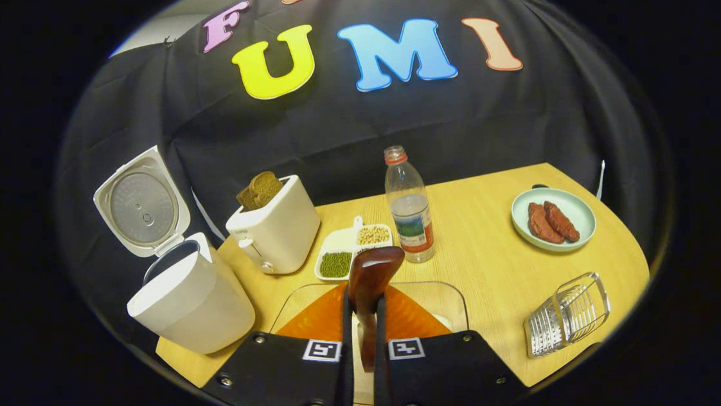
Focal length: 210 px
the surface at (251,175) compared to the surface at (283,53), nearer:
surface at (283,53)
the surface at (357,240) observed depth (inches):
18.5
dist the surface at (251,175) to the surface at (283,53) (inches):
23.3
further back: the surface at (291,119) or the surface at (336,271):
surface at (291,119)
